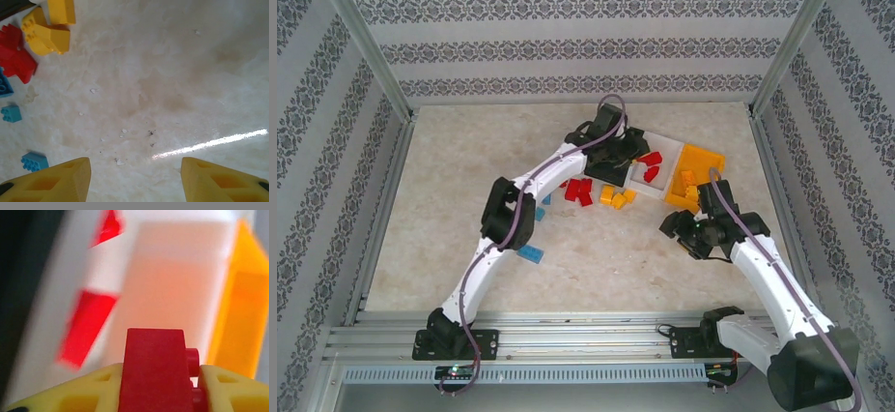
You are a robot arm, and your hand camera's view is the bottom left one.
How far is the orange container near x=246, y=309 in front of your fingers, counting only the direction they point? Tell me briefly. The orange container near x=246, y=309: 17.8 centimeters.
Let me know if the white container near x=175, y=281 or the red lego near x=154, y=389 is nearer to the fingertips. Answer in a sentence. The red lego, it's closer.
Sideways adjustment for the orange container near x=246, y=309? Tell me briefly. Close to 8.4 centimeters right.
